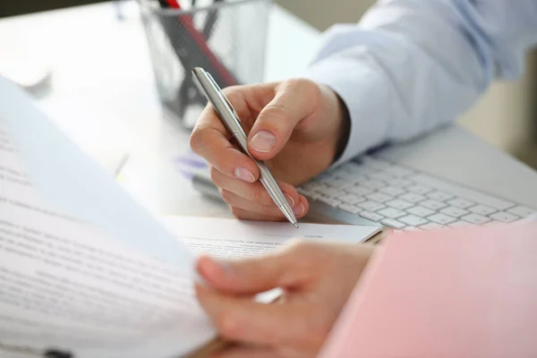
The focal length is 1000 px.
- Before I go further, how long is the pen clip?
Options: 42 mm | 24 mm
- 42 mm
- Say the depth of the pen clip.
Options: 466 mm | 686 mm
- 686 mm
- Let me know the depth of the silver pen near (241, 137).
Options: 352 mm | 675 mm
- 675 mm
